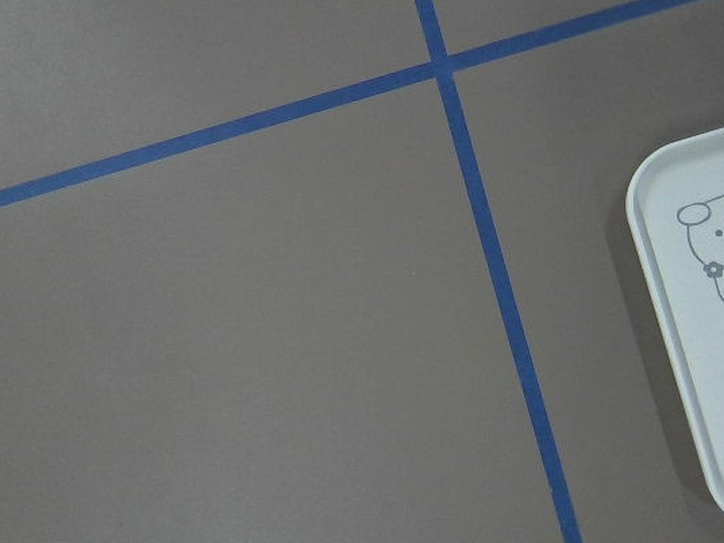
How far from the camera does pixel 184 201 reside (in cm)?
37.7

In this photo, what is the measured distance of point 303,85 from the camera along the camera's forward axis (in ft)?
1.208

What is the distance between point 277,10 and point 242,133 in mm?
75

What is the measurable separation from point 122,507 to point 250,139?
0.771 ft

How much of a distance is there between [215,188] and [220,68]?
7.1cm

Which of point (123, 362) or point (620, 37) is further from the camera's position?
point (123, 362)

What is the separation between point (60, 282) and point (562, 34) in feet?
1.088

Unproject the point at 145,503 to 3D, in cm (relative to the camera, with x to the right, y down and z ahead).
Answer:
(-13.1, 14.0, 38.3)

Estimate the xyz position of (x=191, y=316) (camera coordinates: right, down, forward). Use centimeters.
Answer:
(-10.2, 2.7, 37.8)

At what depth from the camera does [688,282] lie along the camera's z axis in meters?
0.349

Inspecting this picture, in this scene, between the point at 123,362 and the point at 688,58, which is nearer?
the point at 688,58

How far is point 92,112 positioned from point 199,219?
0.304 feet

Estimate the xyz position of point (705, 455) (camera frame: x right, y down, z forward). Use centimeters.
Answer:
(18.8, 10.1, 34.2)

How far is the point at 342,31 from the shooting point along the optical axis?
1.199ft

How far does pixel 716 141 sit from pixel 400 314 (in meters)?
0.200

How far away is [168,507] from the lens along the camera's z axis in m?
0.382

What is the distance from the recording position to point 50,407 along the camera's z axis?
1.273 feet

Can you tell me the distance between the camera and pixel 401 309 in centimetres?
36.6

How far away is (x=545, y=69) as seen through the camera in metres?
0.355

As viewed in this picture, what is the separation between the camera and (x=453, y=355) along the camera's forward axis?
0.364 m
